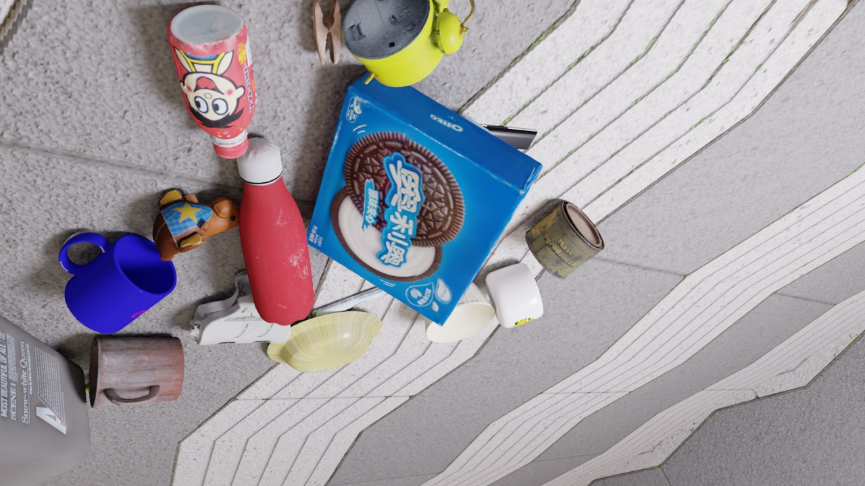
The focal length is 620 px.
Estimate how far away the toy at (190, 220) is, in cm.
68.3
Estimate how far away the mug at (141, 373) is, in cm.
81.6
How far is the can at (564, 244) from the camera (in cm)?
90.2
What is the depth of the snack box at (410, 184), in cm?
66.6
